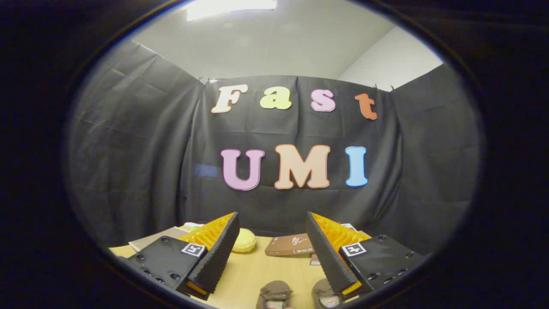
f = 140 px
[request] What's the distance from my viewpoint to the surface at (306,151)? I need it in millimetres. Tell me briefly.
[reply] 914 mm from the camera.
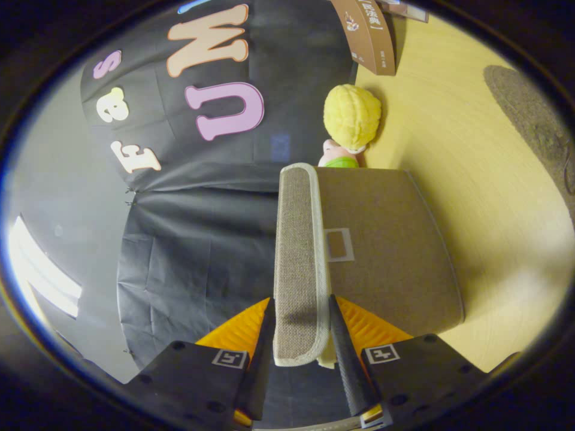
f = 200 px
[request] What's the distance from my viewpoint to the surface at (239,157)? I need it in millimetres. Tell me briefly.
[reply] 899 mm from the camera.
